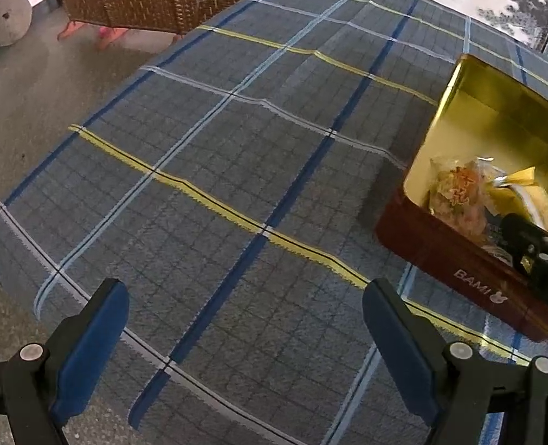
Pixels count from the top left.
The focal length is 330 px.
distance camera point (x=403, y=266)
Its depth is about 21.7cm.

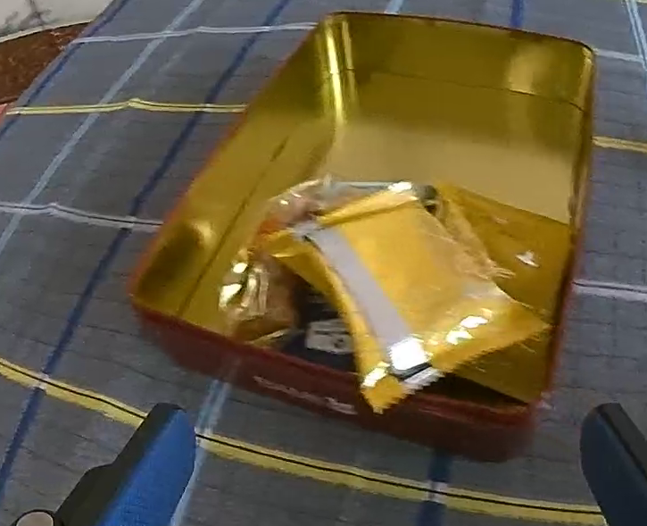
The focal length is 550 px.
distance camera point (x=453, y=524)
Its depth is about 19.2cm.

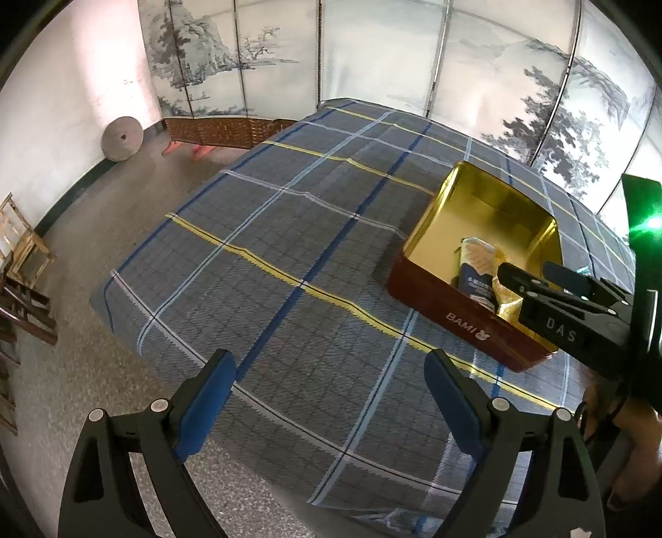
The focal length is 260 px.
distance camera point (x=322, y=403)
Its depth is about 17.6cm.

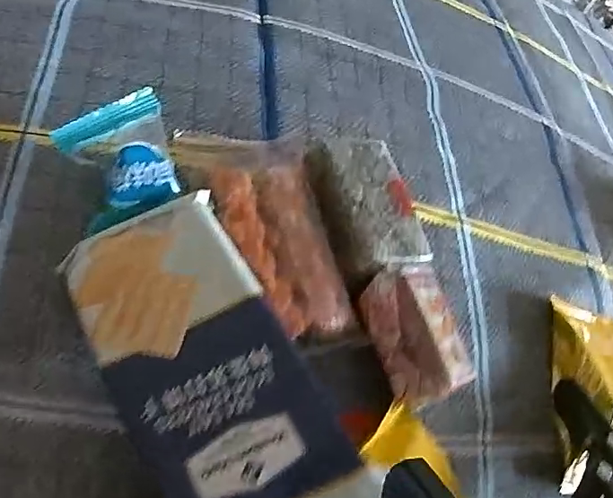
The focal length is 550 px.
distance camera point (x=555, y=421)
Its depth is about 24.7cm.

